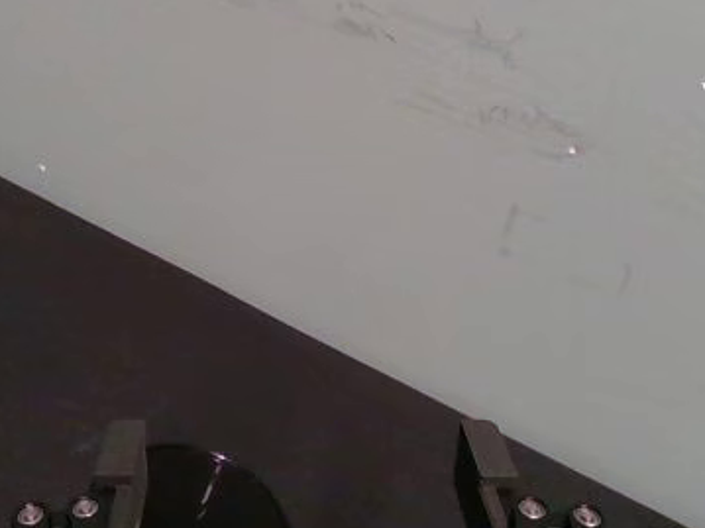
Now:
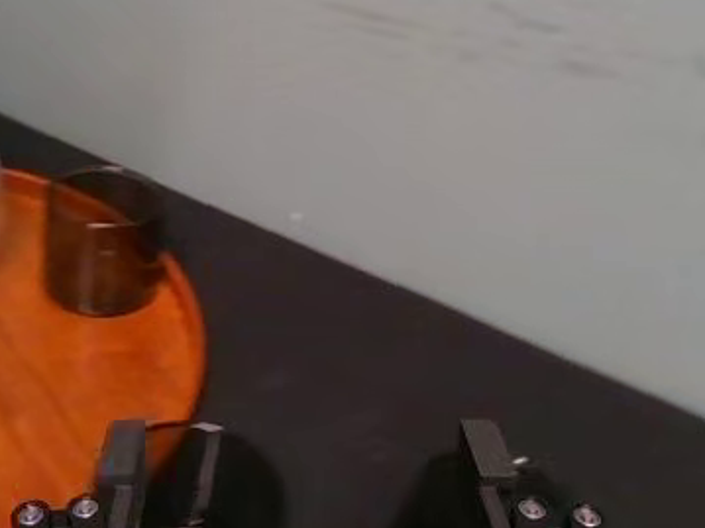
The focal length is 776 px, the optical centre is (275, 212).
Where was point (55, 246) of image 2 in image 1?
out of view
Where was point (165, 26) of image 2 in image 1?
out of view
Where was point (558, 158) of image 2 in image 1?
[327, 123]
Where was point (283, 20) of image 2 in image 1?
out of view
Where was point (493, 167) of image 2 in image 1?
[260, 129]
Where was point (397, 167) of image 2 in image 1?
[157, 120]
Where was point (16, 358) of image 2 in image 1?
out of view
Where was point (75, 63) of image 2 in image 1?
out of view
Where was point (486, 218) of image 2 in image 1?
[248, 185]
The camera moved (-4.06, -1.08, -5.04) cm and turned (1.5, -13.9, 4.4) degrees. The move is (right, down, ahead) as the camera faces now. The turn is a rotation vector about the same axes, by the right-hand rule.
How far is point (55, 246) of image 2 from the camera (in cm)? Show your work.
Match in image 1: out of view, so can't triangulate
Depth ≈ 40.6 cm
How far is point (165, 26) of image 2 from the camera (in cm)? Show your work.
Match in image 1: out of view, so can't triangulate
Depth ≈ 54.0 cm
